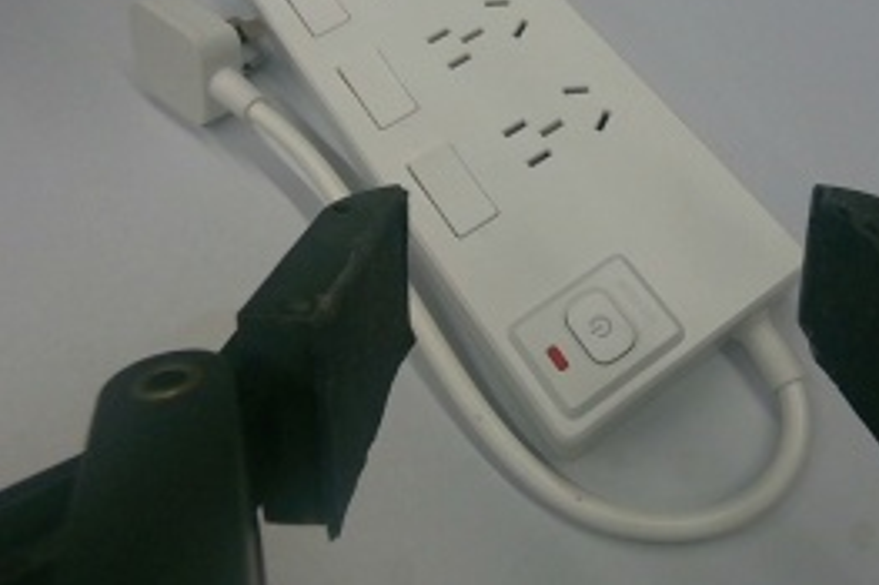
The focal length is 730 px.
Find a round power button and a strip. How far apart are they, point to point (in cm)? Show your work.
Round power button: pixel (596, 332), depth ≈ 18.6 cm
Strip: pixel (503, 152), depth ≈ 21.4 cm
Difference in the image plane ≈ 5.4 cm
Depth difference = 21.4 - 18.6 = 2.8 cm
Straight-line distance = sqrt(difference in the image plane^2 + depth difference^2) = sqrt(5.4^2 + 2.8^2) = 6.1 cm
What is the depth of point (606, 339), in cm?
18.5
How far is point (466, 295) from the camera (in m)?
0.19
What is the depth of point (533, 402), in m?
0.18
